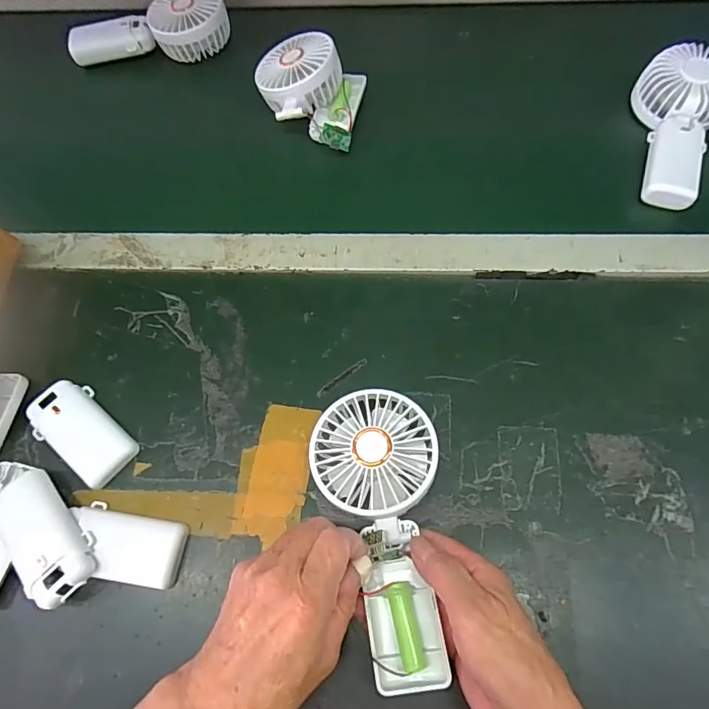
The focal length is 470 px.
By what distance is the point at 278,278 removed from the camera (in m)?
0.427

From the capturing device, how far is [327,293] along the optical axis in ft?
1.383

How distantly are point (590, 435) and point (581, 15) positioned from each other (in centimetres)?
52.5

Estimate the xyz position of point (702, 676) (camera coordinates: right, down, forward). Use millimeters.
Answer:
(220, 204, 295)

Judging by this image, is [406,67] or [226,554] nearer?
[226,554]

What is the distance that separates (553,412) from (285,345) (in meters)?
0.227

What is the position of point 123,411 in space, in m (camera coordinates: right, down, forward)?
(-0.190, 0.047, 0.384)

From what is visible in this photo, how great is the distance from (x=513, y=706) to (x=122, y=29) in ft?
2.329

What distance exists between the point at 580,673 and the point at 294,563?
0.671 feet

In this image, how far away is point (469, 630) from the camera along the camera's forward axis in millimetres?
248

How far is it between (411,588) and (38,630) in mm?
255

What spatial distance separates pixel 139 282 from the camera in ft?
1.420

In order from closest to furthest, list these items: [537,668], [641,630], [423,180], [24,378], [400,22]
[537,668] < [641,630] < [24,378] < [423,180] < [400,22]

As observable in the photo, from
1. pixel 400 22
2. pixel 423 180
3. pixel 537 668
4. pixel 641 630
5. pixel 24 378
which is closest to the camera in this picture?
pixel 537 668

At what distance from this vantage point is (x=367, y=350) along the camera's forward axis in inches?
15.78

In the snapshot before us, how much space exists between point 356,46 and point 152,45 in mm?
237

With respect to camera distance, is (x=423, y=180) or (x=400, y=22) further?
(x=400, y=22)

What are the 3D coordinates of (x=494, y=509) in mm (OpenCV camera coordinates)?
(103, 114, 344)

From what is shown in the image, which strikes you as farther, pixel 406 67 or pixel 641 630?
pixel 406 67

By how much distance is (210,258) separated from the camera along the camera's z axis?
1.428 feet

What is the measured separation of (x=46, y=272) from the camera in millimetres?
428

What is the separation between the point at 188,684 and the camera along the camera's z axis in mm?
246

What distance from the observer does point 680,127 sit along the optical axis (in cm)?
44.6
